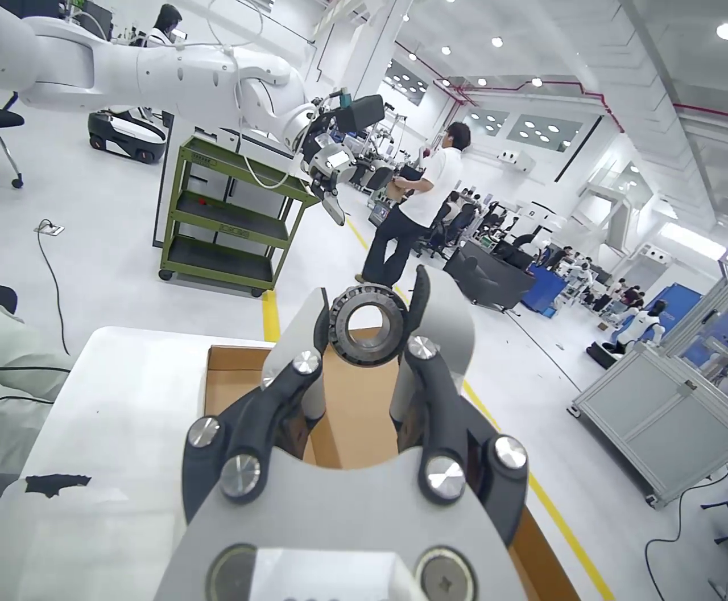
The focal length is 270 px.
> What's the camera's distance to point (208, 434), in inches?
Around 2.8 inches.
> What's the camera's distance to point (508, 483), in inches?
Around 2.4 inches.
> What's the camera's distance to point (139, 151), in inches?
Around 100.7 inches.
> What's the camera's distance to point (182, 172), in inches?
Around 50.4 inches.
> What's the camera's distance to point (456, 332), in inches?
Around 3.7 inches.
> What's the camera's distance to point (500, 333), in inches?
Around 123.0 inches.
